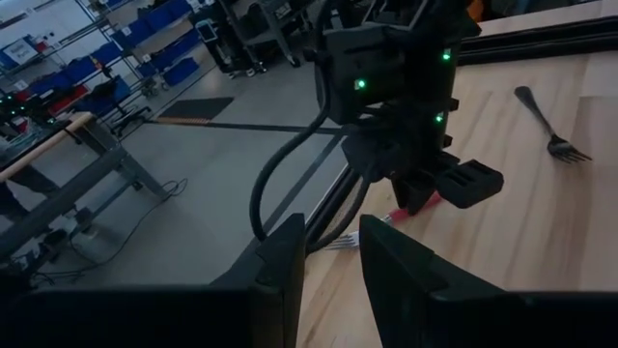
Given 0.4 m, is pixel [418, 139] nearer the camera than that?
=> yep
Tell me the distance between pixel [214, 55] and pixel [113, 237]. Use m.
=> ~2.72 m
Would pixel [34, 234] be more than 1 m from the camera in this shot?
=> yep
